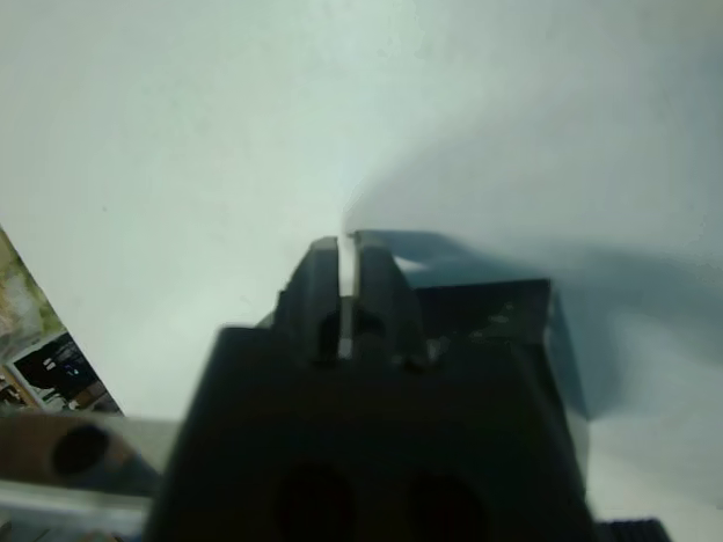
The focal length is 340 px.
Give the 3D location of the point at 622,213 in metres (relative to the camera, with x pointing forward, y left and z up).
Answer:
(0.083, -0.062, 0.014)

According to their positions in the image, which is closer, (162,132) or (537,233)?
(537,233)

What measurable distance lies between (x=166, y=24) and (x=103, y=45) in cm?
4.4

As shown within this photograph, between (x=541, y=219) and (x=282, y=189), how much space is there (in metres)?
0.087

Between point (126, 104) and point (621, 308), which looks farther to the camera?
point (126, 104)

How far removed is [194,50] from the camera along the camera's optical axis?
0.380ft

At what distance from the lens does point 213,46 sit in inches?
4.40

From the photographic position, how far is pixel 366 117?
0.100m

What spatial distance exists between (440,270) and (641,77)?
67 mm

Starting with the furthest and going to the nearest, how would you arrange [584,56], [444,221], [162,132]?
[162,132] → [444,221] → [584,56]

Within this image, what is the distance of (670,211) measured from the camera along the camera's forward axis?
0.258 ft

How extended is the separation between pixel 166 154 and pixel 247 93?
6.0 centimetres

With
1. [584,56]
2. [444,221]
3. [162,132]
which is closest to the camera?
[584,56]

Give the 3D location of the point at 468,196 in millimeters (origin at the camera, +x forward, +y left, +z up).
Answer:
(98, -30, 21)

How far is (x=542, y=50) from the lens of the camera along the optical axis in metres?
0.076

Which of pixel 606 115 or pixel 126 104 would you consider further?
pixel 126 104

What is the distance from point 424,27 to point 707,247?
3.27 inches

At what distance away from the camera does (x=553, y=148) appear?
83 millimetres

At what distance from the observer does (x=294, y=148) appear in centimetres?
11.6

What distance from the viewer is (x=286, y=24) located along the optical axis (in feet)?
0.320

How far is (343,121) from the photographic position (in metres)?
0.104

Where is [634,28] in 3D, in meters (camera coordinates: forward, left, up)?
(0.067, -0.054, 0.048)
